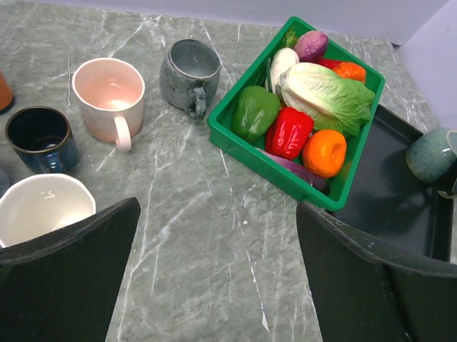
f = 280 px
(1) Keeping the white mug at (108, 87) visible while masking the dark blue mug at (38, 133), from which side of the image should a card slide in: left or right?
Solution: Left
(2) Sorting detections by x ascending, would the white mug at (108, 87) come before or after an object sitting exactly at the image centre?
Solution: Before
